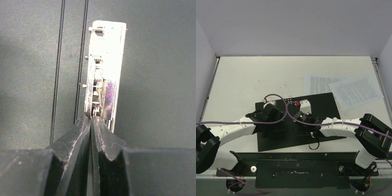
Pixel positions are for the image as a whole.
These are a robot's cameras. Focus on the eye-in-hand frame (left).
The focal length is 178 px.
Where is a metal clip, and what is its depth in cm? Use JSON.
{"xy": [104, 69], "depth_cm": 15.1}
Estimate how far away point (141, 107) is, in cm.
16.1
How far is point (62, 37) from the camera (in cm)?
15.4
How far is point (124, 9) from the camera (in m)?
0.15
